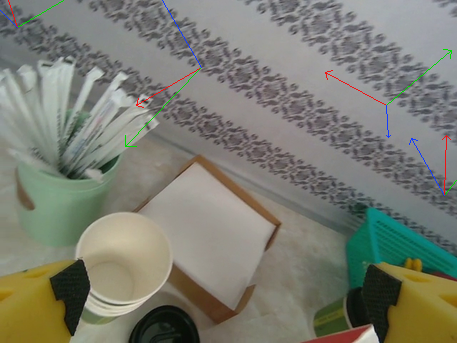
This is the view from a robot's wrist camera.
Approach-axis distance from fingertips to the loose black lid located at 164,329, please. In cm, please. Approximately 16.8 centimeters.
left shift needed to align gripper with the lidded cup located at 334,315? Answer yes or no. No.
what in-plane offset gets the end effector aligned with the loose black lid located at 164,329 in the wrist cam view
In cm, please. Left: 7.9 centimeters and down: 26.9 centimeters.
